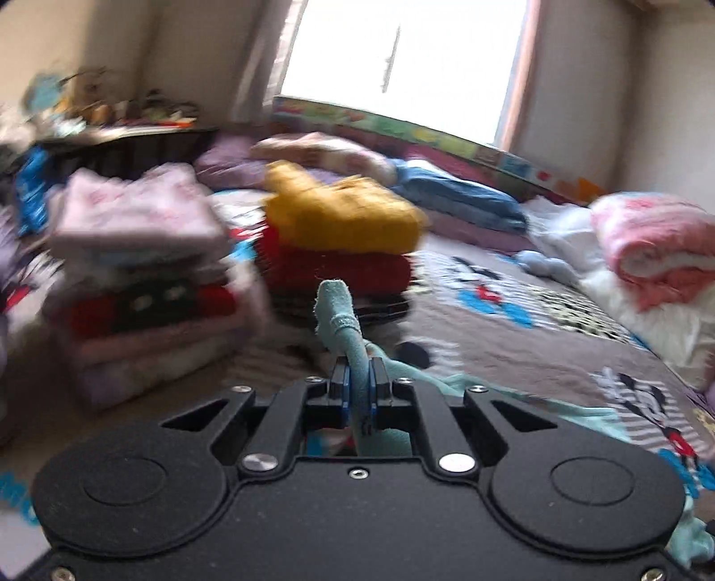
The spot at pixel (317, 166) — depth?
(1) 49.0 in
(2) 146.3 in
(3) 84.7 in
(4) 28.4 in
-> 1
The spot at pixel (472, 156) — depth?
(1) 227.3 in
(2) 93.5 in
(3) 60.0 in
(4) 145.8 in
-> 3
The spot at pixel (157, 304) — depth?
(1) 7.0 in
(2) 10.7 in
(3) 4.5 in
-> 2
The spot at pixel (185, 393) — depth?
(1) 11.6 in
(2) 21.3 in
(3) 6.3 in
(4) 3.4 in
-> 1
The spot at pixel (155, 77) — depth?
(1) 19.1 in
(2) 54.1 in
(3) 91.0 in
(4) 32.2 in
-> 2
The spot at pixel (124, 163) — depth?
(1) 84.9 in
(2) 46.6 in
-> 2
